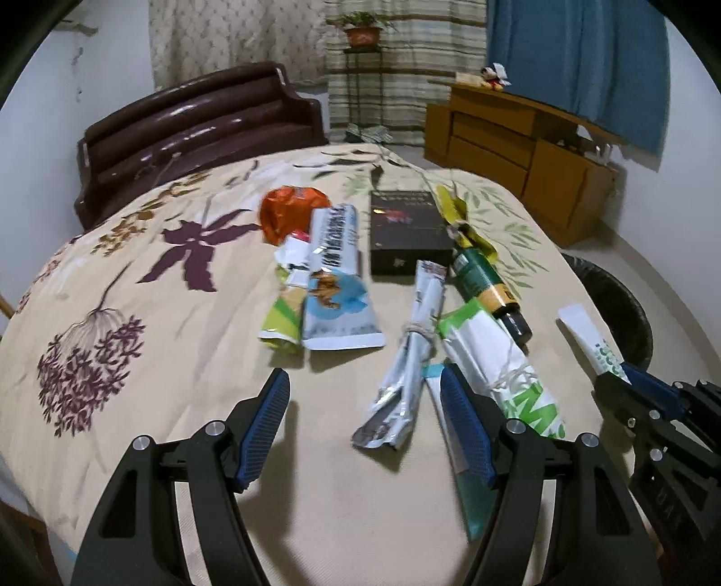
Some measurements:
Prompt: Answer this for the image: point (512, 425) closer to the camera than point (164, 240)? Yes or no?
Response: yes

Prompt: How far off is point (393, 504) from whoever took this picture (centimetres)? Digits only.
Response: 9.1

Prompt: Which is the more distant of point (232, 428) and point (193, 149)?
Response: point (193, 149)

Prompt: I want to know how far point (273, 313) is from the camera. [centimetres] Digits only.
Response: 13.9

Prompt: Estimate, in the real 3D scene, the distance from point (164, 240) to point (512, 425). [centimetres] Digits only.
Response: 31.4

